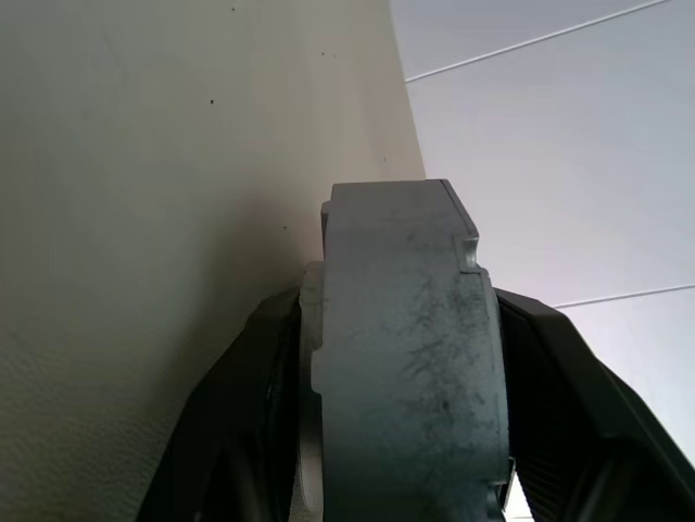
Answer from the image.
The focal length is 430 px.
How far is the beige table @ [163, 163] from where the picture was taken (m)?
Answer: 0.090 m
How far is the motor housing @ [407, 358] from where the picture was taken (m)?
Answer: 0.067 m
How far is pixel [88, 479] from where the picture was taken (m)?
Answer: 0.064 m
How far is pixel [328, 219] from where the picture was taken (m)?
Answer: 0.088 m
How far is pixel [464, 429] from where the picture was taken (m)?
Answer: 0.063 m
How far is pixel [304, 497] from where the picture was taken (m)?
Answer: 0.080 m
